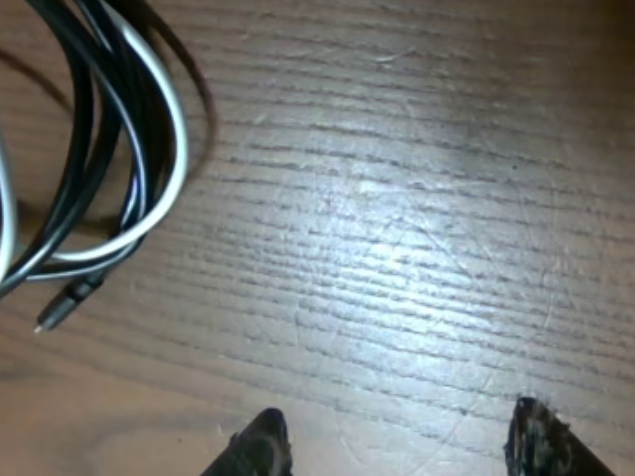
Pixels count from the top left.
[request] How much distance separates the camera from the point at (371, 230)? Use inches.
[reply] 5.8 in
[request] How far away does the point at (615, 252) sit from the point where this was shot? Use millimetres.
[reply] 129 mm
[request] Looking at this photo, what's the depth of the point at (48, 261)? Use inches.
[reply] 7.0 in
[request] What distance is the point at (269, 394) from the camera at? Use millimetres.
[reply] 183 mm
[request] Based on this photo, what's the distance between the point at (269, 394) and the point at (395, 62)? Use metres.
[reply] 0.107 m
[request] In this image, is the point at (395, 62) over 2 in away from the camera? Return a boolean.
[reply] true
